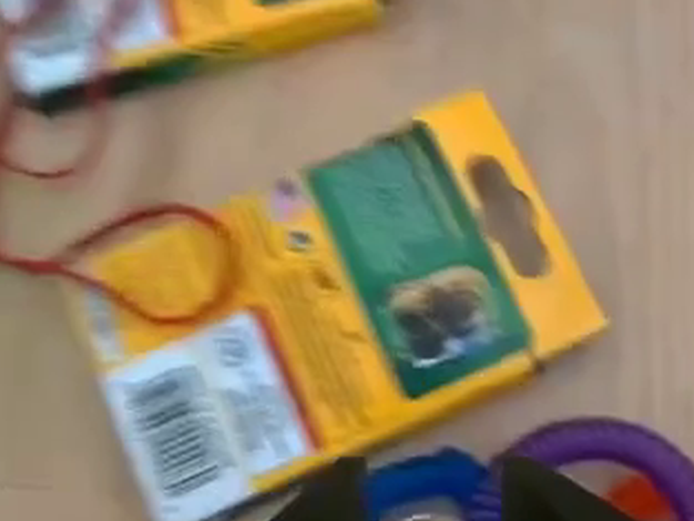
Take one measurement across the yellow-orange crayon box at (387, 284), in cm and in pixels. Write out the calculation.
Physical size ≈ 11.5 cm
Edge pixels: (111, 412), (548, 210)
Size in the image = √((548 − 111)² + (412 − 210)²) = 481 px
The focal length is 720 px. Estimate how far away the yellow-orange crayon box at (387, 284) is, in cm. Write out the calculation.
Distance = focal length × physical size ÷ size in the image = 720 × 11.5 ÷ 481 = 17.2 cm
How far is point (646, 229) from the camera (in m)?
0.18
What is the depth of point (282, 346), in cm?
17.0
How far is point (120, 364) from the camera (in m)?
0.17
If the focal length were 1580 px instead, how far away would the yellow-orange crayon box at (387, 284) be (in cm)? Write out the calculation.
Distance = focal length × physical size ÷ size in the image = 1580 × 11.5 ÷ 481 = 37.8 cm
